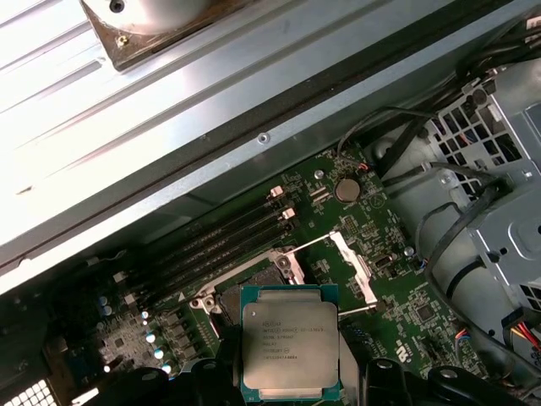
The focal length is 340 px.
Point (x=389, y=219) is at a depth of 287 millimeters.
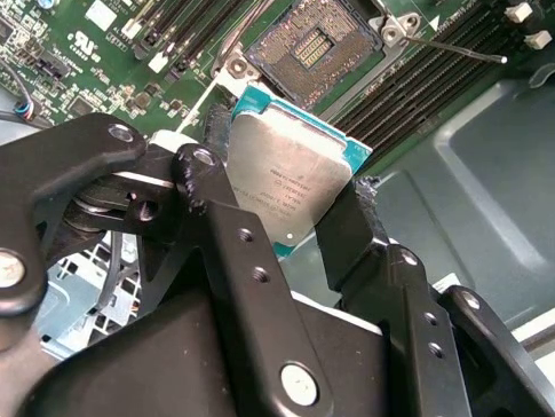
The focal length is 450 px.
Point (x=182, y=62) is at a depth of 245 millimeters.
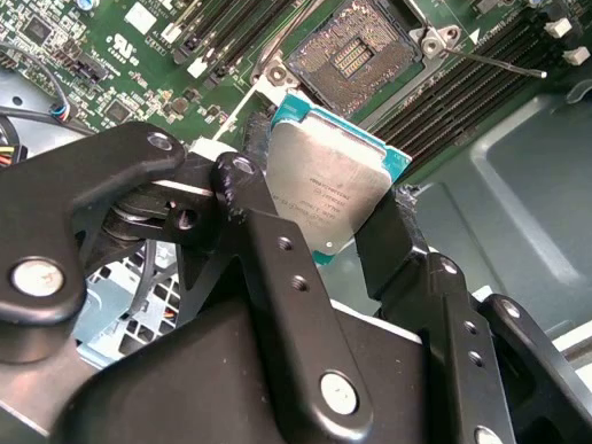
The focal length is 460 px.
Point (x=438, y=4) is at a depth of 232 millimeters.
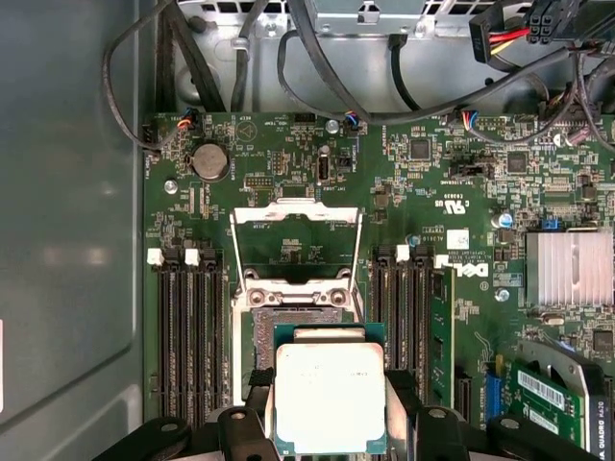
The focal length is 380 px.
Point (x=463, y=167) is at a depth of 214 millimeters.
